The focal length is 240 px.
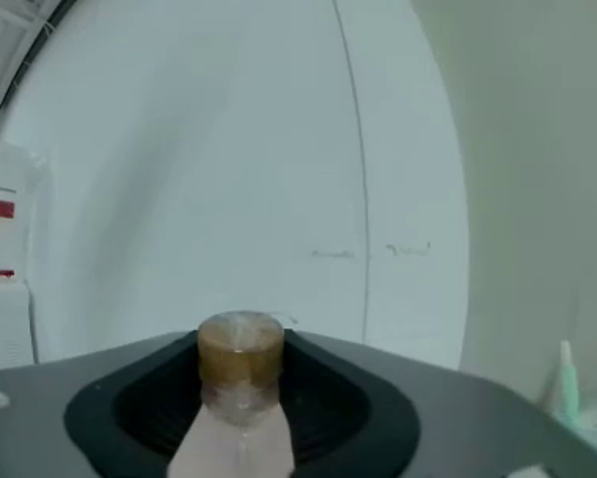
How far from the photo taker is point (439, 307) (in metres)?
0.221

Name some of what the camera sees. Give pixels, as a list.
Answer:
- bottle [236, 456]

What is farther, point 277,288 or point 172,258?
point 172,258

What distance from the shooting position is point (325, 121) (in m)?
0.249

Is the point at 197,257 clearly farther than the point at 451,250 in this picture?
Yes

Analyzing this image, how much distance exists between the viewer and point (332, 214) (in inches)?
9.76

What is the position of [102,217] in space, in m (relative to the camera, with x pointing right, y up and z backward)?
(-0.376, 0.034, -0.359)

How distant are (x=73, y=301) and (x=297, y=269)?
1.779ft

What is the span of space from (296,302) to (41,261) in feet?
2.618

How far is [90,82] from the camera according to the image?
16.65 inches

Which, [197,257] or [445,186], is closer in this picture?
[445,186]

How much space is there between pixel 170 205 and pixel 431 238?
12.87 inches

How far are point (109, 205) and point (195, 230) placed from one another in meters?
0.233

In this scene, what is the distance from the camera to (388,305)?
233 mm

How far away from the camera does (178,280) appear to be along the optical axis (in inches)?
11.81

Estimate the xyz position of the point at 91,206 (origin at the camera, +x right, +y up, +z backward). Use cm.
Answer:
(-42.9, 5.9, -37.4)

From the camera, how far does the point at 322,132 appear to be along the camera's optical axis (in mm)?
250

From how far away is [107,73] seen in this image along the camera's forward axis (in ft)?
1.290
